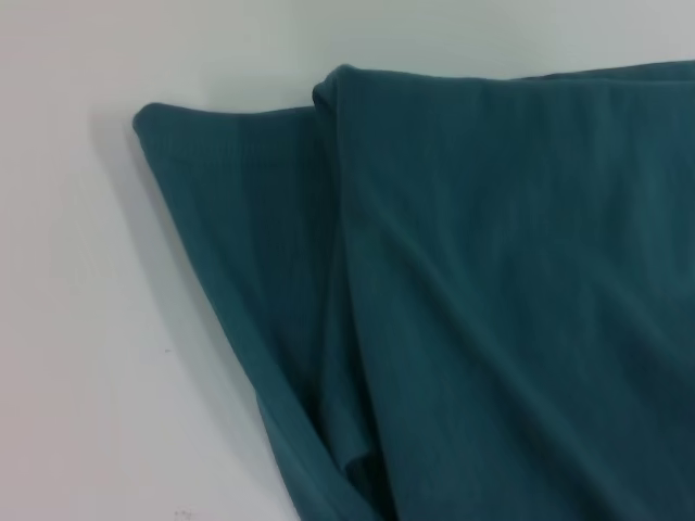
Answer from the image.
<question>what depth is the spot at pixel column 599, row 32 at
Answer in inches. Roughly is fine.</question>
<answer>13 inches</answer>
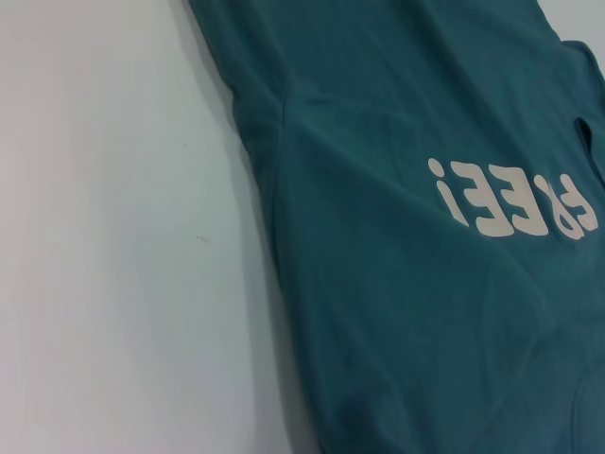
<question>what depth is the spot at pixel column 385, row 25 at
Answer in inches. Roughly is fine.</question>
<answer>16 inches</answer>
